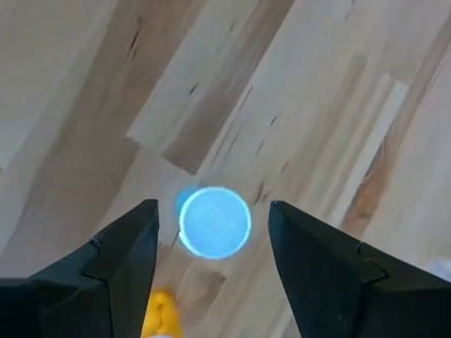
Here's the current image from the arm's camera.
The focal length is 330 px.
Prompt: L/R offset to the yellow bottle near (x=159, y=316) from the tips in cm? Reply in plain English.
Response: Roughly 2.7 cm to the left.

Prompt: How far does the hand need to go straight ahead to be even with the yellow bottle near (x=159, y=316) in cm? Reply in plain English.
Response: Something like 3.7 cm.

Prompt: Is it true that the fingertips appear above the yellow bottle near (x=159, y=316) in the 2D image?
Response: Yes.

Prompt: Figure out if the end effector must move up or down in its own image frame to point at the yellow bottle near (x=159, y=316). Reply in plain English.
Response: Nudge it down.

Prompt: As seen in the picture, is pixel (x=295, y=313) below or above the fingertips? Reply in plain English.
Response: Pixel (x=295, y=313) appears below the fingertips in the picture.

